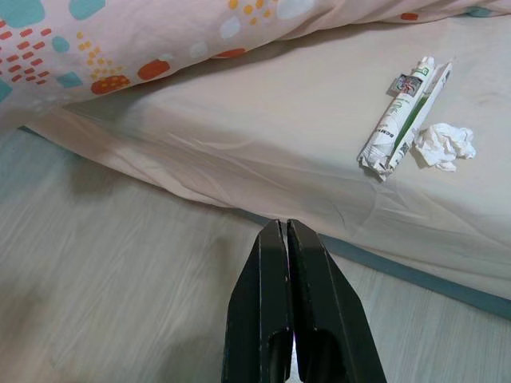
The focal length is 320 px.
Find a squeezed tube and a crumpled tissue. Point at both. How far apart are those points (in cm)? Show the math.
Squeezed tube: pixel (403, 112), depth ≈ 30.2 cm
Crumpled tissue: pixel (445, 145), depth ≈ 28.9 cm
Difference across the image ≈ 4.7 cm
Depth difference = 30.2 - 28.9 = 1.3 cm
Straight-line distance = √(difference across the image² + depth difference²) = √(4.7² + 1.3²) = 4.9 cm
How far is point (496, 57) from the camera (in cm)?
32.2
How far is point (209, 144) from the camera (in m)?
0.364
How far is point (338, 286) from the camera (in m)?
0.075
